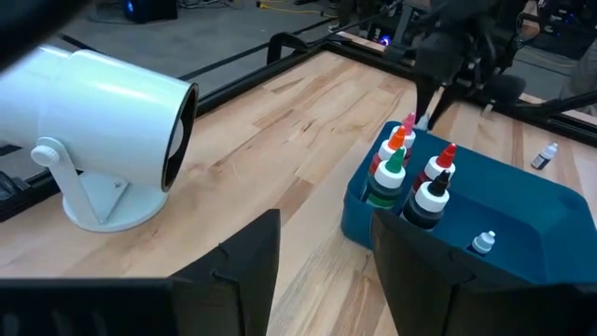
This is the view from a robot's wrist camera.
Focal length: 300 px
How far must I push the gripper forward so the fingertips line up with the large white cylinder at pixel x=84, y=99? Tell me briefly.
About 13.4 cm.
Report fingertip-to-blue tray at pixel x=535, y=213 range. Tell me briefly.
42.4 cm away.
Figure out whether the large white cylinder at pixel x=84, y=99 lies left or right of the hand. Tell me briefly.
Left, as far as I can tell.
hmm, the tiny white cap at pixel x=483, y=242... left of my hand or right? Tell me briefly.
The tiny white cap at pixel x=483, y=242? right.
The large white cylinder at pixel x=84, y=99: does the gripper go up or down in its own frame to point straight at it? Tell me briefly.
It's up.
